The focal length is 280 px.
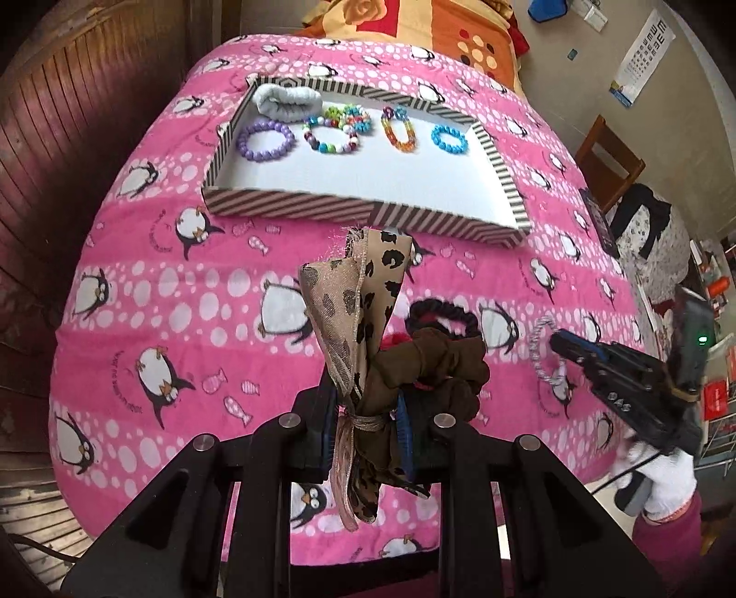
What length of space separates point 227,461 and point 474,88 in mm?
671

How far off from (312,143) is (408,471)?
310 mm

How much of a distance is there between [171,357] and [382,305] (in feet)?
0.562

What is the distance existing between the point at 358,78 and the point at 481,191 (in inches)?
11.07

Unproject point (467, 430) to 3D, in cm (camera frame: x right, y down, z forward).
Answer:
(2.9, 3.7, 7.1)

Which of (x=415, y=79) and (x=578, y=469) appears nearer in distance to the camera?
(x=578, y=469)

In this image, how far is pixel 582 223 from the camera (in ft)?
1.303

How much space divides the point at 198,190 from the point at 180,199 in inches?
0.82

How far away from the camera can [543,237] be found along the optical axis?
33.5 cm

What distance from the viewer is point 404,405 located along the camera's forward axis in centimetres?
8.5

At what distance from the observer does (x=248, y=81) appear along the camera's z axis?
30.1 centimetres

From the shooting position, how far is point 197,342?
7.18 inches

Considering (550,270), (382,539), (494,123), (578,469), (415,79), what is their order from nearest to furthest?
(382,539)
(578,469)
(550,270)
(415,79)
(494,123)

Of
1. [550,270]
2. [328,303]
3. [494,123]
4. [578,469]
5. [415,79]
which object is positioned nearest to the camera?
[328,303]

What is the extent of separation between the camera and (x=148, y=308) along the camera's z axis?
17.8 cm

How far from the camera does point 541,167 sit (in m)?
0.419

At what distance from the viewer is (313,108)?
28.1 cm

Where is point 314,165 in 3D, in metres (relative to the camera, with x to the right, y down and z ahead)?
(-0.052, -0.142, 0.270)

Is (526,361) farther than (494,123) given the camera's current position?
No

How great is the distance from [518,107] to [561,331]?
559 millimetres

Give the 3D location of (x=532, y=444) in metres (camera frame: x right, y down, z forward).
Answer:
(0.048, 0.040, 0.062)

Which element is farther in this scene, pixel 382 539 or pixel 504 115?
pixel 504 115

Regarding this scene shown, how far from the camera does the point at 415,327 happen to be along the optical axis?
22.7 cm
